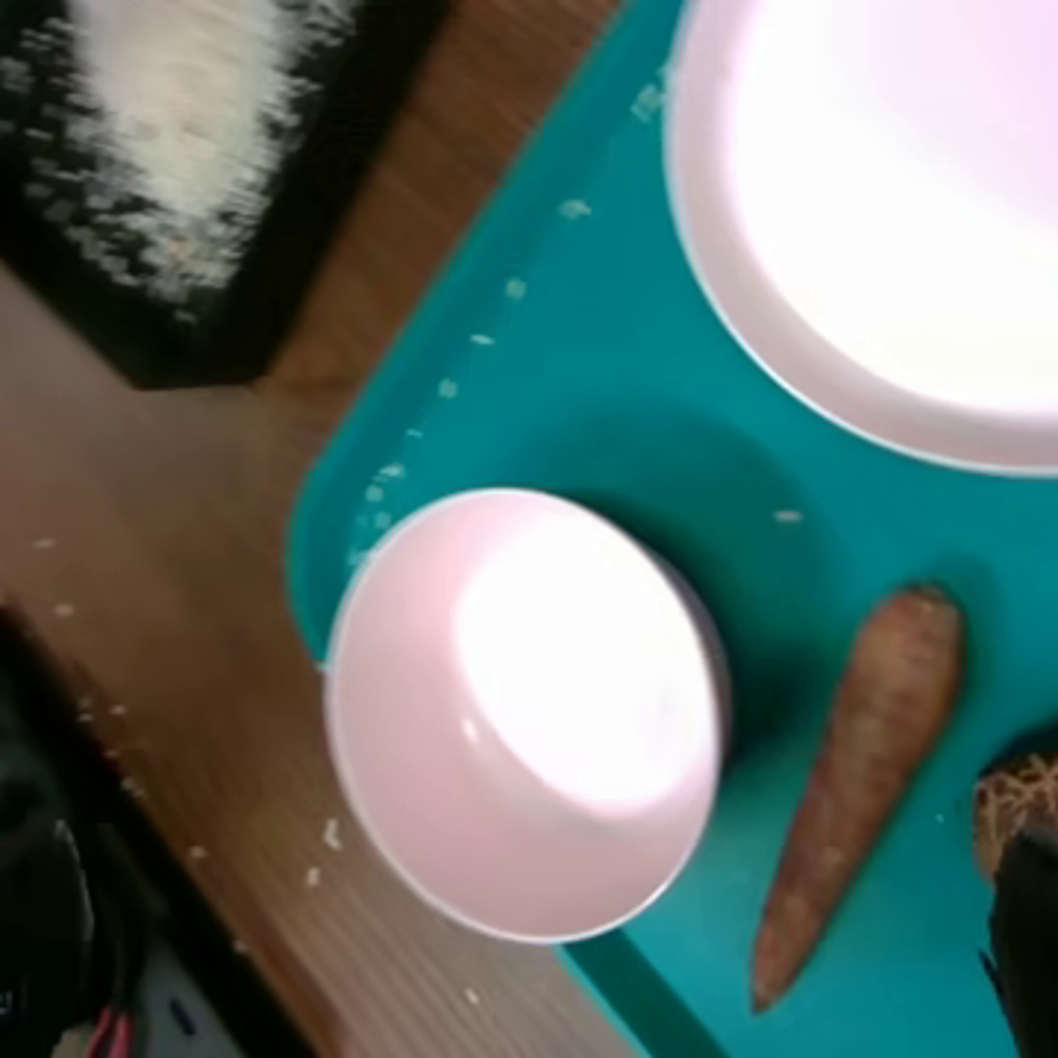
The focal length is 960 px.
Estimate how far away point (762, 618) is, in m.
0.266
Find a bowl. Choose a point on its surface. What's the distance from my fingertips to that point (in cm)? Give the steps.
Where the fingertips would meet: pixel (532, 875), depth ~ 9.5 cm
Bowl: pixel (527, 680), depth ~ 29.3 cm
Ahead = object depth - fingertip depth = 29.3 - 9.5 = 19.8 cm
Right of the fingertips ~ -0.2 cm
Down from the fingertips ~ 1.3 cm
Distance = sqrt(ahead**2 + right**2 + down**2) = sqrt(19.8**2 + (-0.2)**2 + 1.3**2) = 19.8 cm
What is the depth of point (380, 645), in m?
0.284
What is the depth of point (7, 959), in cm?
8.1
